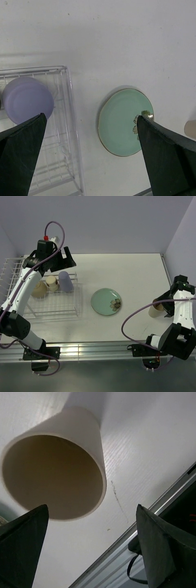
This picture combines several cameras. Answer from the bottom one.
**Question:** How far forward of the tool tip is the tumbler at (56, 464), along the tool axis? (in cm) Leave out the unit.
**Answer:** 8.7

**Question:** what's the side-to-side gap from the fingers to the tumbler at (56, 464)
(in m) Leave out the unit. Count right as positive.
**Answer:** -0.046

